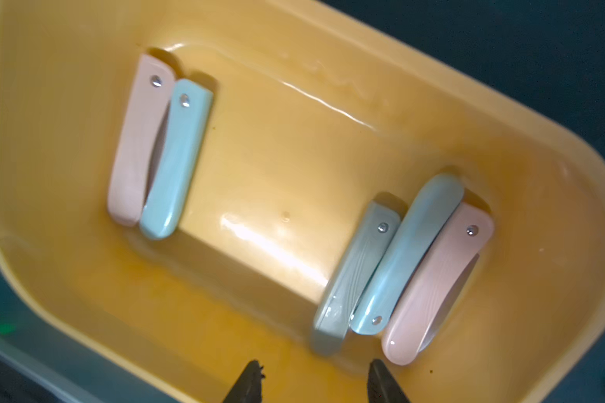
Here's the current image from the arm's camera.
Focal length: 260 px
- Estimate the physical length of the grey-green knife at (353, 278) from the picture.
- 100 millimeters
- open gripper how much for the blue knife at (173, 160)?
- 23 millimeters
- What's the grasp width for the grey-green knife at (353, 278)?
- 21 millimeters
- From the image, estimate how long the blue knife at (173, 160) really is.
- 94 millimeters
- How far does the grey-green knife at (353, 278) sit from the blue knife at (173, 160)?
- 128 millimeters
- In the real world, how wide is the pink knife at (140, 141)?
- 21 millimeters
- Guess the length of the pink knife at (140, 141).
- 98 millimeters
